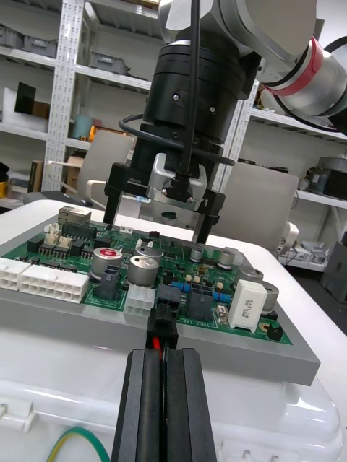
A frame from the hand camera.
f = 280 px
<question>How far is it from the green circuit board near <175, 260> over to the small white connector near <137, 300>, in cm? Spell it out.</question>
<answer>Eight centimetres</answer>
